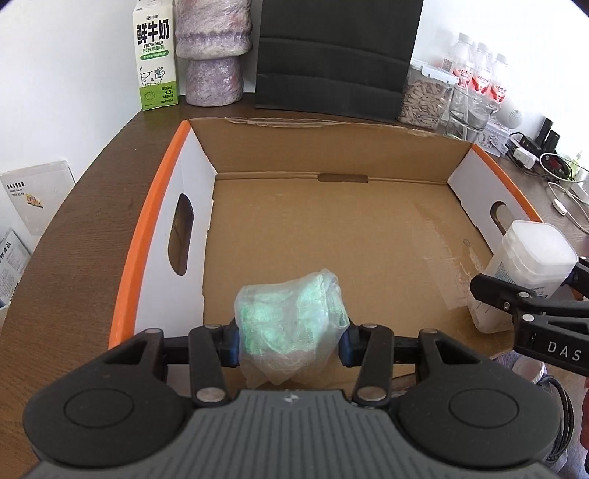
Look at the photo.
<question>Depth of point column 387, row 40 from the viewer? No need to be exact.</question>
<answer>33 centimetres</answer>
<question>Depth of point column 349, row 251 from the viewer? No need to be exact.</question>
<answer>23 centimetres</answer>
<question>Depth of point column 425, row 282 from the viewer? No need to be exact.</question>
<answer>22 centimetres</answer>
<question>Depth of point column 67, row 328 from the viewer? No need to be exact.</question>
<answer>16 centimetres</answer>
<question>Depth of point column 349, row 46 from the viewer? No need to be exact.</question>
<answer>35 centimetres</answer>
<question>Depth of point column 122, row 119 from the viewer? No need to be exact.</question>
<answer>51 centimetres</answer>
